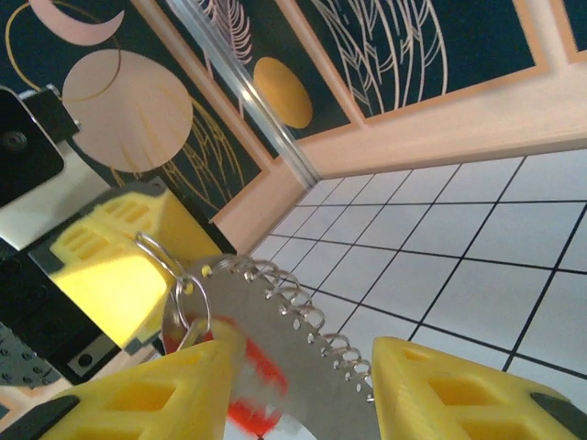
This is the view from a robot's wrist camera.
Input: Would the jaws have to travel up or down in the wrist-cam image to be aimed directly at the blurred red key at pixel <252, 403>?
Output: down
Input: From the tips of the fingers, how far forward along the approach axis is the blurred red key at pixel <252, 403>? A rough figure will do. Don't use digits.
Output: one centimetre
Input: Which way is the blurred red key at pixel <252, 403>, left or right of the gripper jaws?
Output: left
